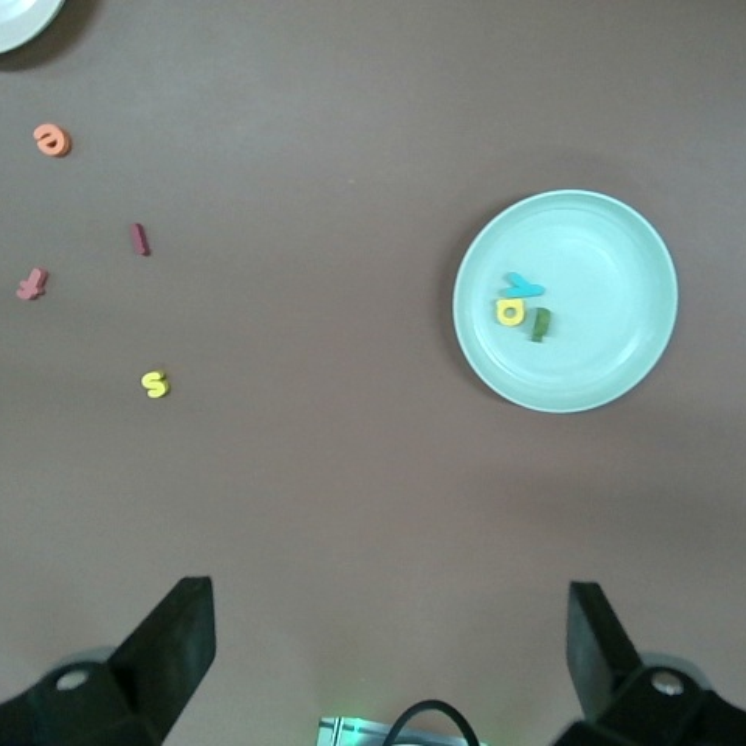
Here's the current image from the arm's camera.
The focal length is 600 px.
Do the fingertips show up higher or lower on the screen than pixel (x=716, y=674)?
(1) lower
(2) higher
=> (2)
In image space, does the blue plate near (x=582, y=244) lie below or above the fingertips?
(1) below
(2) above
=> (2)
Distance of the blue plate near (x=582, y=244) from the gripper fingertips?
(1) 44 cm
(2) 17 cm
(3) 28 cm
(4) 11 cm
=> (1)
